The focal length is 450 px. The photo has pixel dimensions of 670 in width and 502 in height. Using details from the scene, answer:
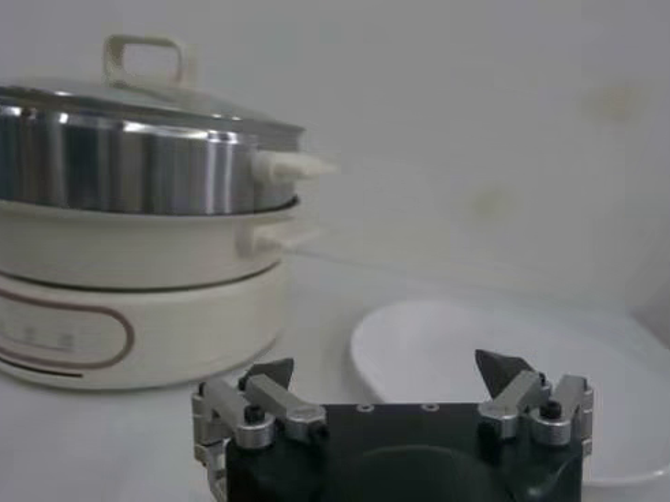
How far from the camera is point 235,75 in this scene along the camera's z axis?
0.784 meters

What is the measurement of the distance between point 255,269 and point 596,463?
0.319 m

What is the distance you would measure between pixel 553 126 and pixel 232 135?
521 millimetres

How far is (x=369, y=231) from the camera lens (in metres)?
0.758

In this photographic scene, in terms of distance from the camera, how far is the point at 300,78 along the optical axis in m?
0.753

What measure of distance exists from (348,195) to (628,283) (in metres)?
0.472

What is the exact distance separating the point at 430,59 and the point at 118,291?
21.99 inches

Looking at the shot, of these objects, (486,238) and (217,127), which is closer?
(217,127)

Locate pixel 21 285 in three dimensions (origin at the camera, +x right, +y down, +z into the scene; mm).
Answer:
(-229, 26, 343)

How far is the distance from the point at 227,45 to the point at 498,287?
0.612 metres

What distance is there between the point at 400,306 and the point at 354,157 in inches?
11.83

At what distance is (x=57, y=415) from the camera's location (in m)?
0.343

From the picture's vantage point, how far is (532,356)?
498mm

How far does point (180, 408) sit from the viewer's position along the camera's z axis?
14.27 inches

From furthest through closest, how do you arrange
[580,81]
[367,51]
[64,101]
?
[367,51] → [580,81] → [64,101]

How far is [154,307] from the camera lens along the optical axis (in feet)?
1.145

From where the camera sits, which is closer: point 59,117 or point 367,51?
point 59,117

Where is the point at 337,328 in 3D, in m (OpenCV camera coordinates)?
(0.004, 0.091, 0.531)

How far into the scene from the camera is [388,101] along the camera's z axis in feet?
2.328

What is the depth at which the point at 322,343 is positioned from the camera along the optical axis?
0.493m

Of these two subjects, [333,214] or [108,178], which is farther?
[333,214]

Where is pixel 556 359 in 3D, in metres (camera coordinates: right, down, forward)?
(0.250, 0.123, 0.488)

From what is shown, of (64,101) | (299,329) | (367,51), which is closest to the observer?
(64,101)
